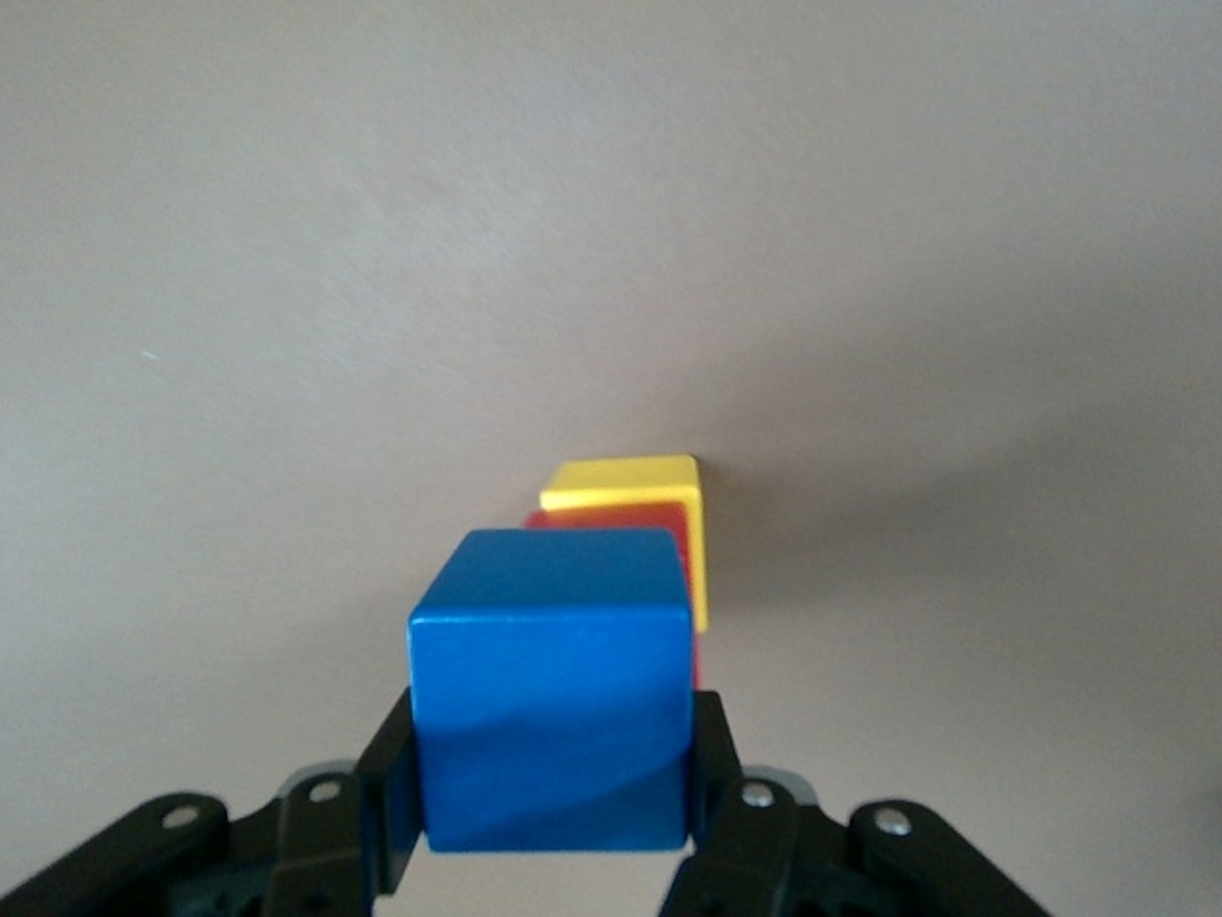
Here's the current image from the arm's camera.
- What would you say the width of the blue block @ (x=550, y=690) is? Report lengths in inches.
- 2.0 in
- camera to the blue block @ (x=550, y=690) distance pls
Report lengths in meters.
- 0.131 m
